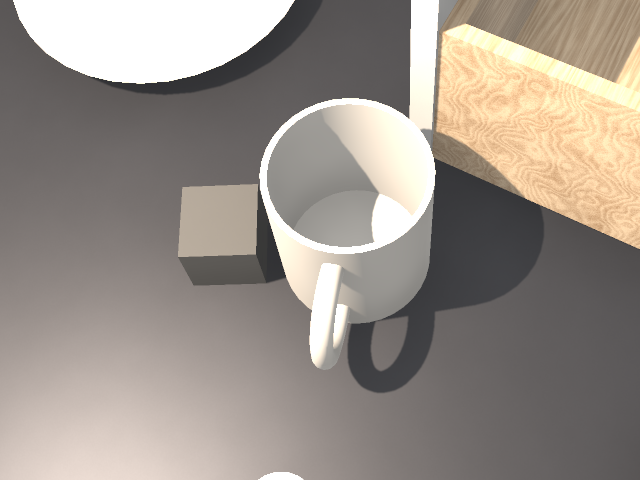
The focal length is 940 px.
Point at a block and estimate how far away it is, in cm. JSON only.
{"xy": [223, 235], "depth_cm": 44.4}
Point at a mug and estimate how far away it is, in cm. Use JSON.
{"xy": [349, 201], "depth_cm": 48.3}
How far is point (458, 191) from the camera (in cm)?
48.5
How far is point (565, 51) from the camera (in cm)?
49.6
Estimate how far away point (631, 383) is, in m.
0.44
